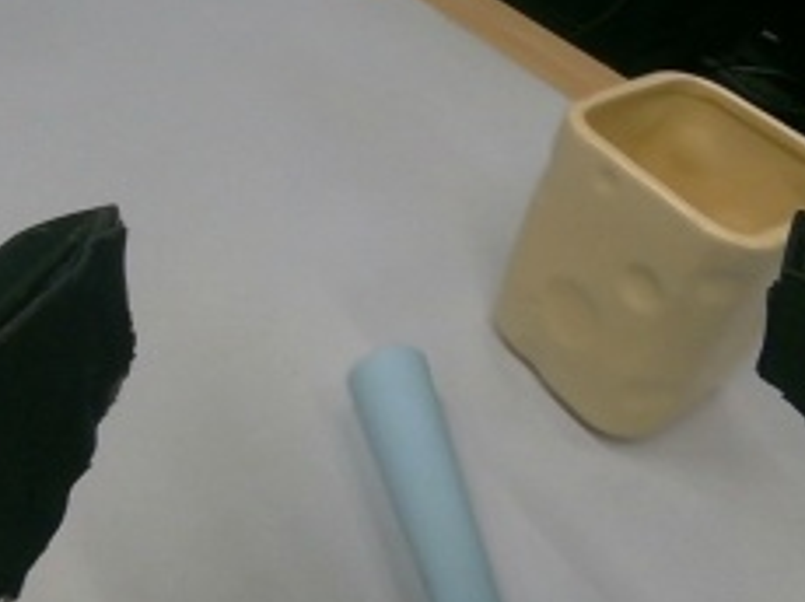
Query: If the wrist camera were rolled a full turn about its viewing axis before the shot, which side of the blue handle located at <425, 484> would the cup located at <659, 250> appear on, right or left?
Result: right
Query: As the camera sees it, on which side, left or right, is the cup located at <659, 250> free to be touched without a sideways swipe also catching the blue handle located at <425, 484>?
Result: right
